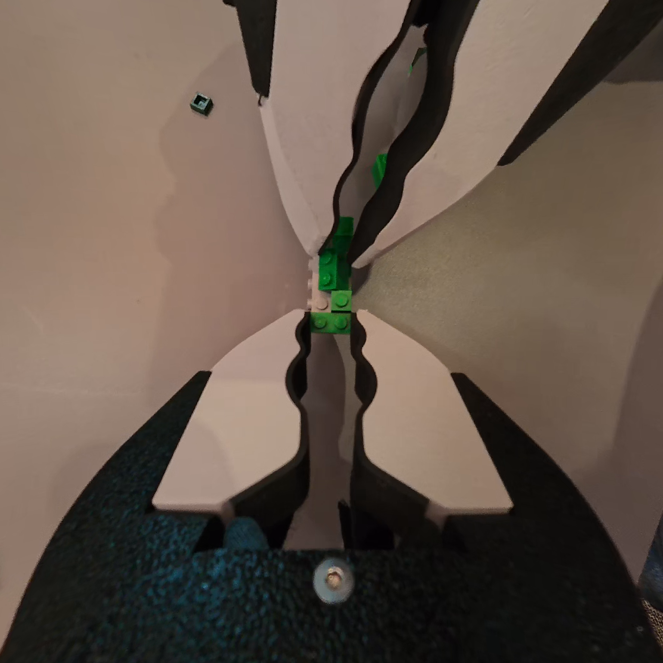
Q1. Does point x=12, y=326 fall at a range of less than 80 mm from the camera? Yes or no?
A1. No.

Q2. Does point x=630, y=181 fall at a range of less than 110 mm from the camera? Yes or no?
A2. No.

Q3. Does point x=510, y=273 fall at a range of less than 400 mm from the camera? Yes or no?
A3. Yes.

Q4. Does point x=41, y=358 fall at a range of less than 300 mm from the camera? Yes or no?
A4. Yes.

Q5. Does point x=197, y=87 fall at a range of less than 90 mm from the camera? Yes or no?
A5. No.

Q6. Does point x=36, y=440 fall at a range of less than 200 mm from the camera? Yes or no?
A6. Yes.

